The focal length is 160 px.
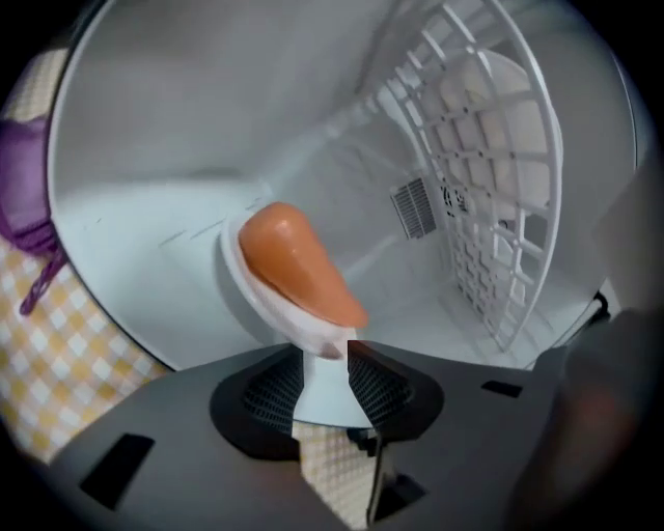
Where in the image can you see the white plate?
(272, 315)

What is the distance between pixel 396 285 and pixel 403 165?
18.0 cm

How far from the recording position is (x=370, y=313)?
0.28 m

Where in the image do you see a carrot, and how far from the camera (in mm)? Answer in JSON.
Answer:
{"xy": [296, 270], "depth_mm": 96}

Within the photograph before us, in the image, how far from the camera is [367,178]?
6.54 inches

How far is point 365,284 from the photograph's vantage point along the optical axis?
0.25 m

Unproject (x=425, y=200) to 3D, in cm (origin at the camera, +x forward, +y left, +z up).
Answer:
(17.8, -12.4, 8.4)

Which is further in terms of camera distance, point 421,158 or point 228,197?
point 421,158

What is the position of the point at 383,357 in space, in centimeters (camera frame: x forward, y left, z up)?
(6.8, -2.6, -4.6)

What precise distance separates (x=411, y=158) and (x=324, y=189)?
113mm

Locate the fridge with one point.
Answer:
(156, 156)

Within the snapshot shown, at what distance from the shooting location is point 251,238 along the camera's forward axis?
0.09 meters

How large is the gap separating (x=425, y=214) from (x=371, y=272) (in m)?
0.11

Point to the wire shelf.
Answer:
(488, 206)

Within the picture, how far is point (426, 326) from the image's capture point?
0.776ft

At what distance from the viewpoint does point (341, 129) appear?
14.1 centimetres

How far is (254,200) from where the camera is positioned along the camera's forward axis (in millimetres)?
150

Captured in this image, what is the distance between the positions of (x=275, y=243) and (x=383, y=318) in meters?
0.26

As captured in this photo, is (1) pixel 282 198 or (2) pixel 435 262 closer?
(1) pixel 282 198

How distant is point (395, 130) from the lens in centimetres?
13.9

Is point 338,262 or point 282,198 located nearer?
point 282,198
